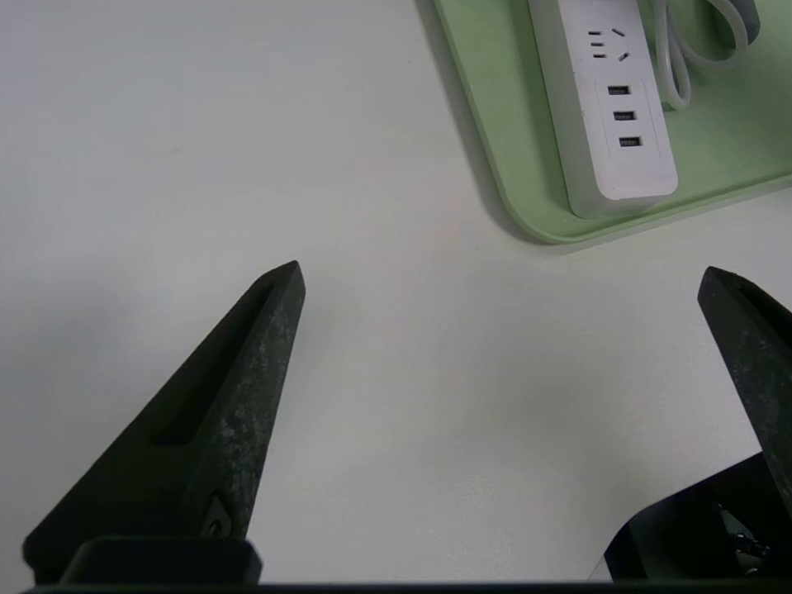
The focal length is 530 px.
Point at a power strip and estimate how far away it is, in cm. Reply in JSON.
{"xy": [613, 142], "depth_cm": 26.5}
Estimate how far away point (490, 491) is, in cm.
25.5
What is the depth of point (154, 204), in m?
0.236
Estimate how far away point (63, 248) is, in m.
0.224
